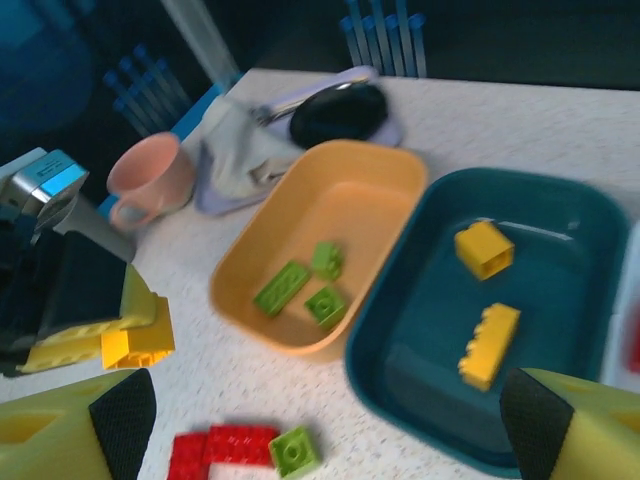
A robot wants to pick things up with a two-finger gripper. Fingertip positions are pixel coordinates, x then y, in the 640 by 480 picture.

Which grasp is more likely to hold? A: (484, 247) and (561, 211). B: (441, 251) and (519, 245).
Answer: B

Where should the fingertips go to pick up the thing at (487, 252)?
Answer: [[450, 280], [525, 240]]

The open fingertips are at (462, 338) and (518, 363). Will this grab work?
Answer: Yes

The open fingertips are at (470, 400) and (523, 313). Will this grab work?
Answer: Yes

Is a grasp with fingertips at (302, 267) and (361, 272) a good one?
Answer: Yes

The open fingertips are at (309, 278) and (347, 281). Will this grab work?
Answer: Yes

